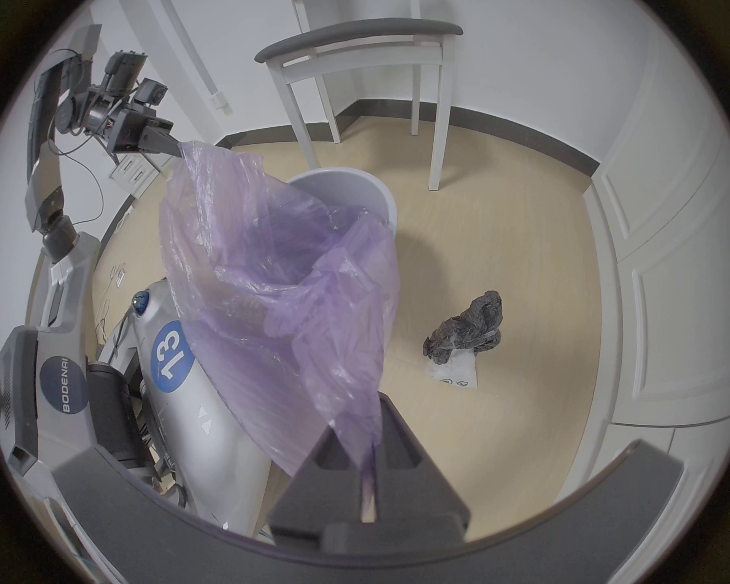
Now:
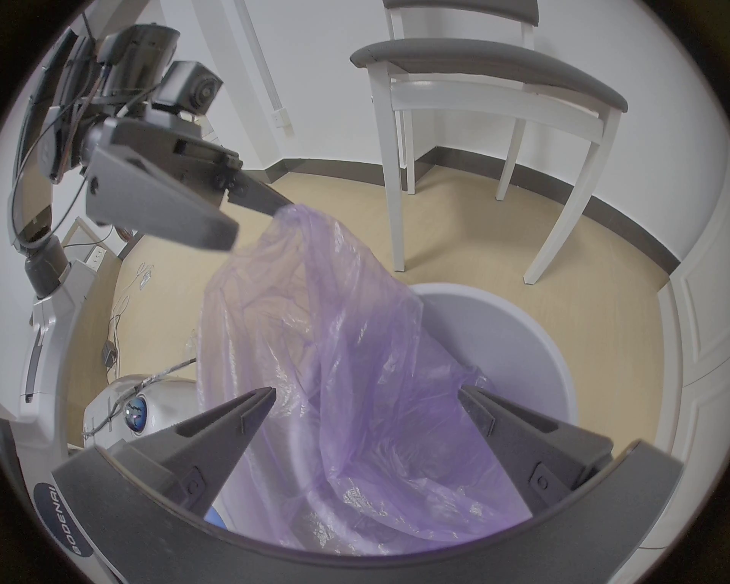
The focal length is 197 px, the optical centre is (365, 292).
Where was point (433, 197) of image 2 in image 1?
[356, 142]
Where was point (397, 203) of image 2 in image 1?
[308, 149]
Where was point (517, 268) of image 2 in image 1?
[424, 181]
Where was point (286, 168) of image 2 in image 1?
[230, 143]
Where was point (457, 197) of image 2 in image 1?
[376, 139]
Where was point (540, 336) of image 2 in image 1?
[368, 178]
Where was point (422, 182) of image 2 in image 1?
[348, 132]
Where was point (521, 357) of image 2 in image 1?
[368, 197]
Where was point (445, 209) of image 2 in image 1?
[365, 149]
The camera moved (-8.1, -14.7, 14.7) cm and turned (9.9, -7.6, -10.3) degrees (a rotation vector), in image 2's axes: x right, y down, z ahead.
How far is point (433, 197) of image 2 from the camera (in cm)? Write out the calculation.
Match in image 1: (356, 142)
Lens distortion: too large to triangulate
Depth by eye ≈ 64.3 cm
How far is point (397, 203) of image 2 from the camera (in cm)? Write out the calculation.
Match in image 1: (308, 149)
Lens distortion: too large to triangulate
Depth by eye ≈ 33.4 cm
